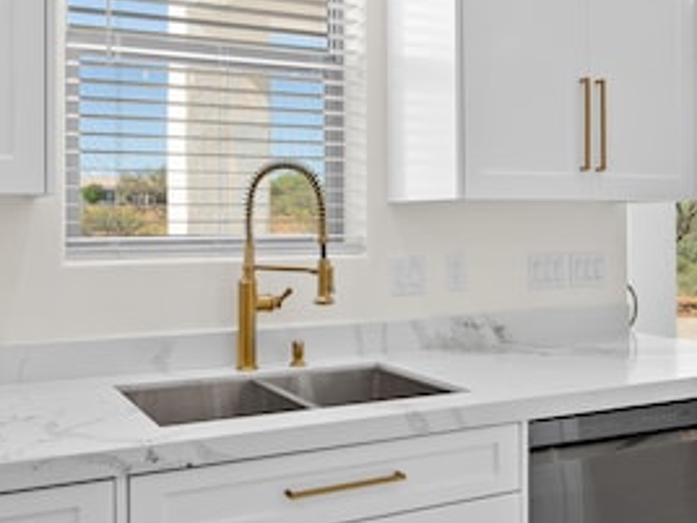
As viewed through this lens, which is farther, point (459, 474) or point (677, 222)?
point (677, 222)

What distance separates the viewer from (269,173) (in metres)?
2.32

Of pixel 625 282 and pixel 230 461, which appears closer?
pixel 230 461

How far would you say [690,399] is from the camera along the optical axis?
2.21 metres

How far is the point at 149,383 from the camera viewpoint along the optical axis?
204 cm

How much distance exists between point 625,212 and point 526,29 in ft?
3.12

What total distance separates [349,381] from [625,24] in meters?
1.27

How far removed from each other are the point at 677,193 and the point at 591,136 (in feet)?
1.27

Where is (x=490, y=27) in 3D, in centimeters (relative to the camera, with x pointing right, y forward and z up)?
(36, 231, 61)

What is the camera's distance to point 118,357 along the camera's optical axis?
6.96 feet

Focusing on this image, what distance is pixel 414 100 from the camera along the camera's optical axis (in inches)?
95.5

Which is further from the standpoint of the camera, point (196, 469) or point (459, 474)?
point (459, 474)

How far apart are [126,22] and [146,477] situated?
4.00 ft

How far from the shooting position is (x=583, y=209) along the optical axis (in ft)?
9.65

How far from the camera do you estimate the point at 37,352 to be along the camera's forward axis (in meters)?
2.02

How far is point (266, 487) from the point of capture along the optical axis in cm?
165

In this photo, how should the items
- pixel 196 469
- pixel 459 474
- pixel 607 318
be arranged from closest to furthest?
pixel 196 469
pixel 459 474
pixel 607 318

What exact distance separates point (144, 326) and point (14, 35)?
82 centimetres

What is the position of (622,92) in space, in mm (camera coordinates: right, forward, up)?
(764, 2532, 479)

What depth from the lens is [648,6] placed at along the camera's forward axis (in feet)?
8.40

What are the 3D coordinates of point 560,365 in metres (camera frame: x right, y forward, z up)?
(0.54, 2.35, -0.27)

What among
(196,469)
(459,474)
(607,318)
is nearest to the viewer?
(196,469)

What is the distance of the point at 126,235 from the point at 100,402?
54cm
